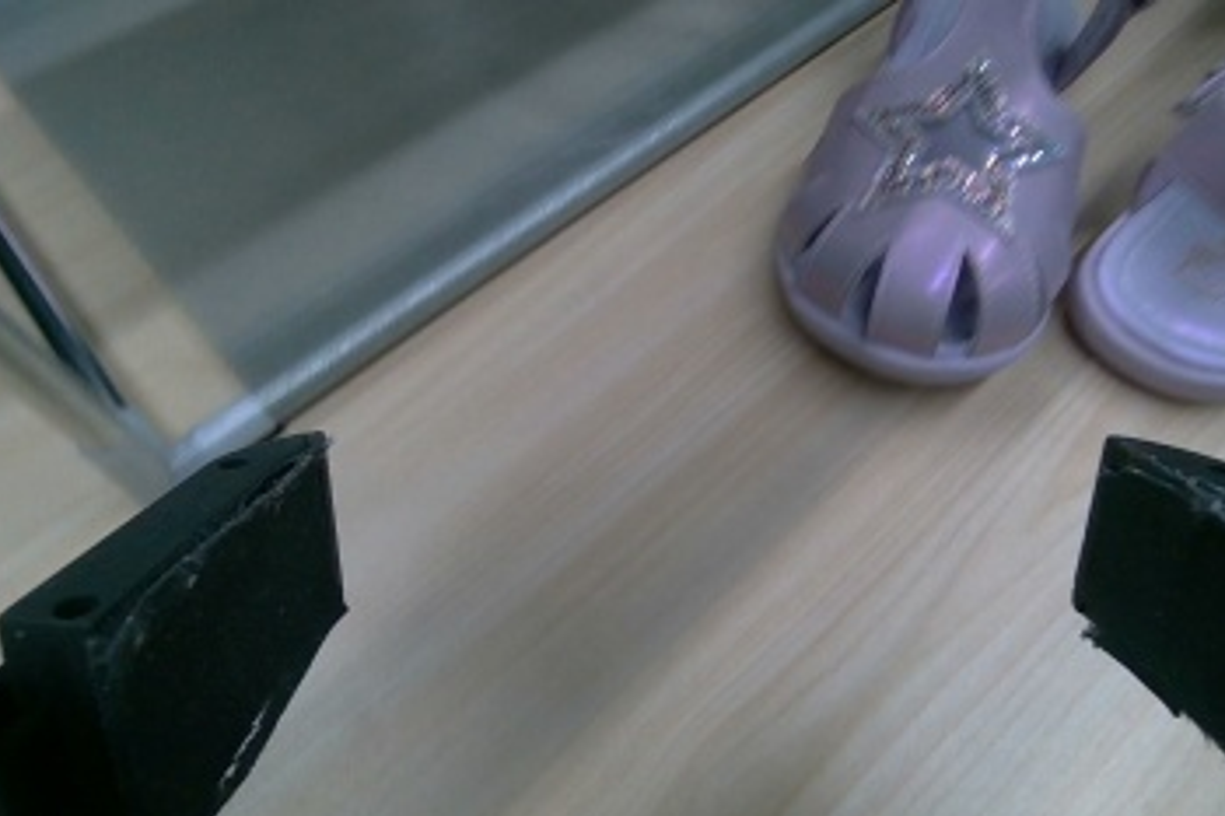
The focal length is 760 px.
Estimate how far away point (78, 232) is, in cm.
23.5
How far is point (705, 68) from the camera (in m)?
0.256
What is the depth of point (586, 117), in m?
0.250
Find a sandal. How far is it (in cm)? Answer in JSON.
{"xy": [922, 236], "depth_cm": 16.8}
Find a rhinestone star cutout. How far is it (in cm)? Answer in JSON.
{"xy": [964, 145], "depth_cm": 17.3}
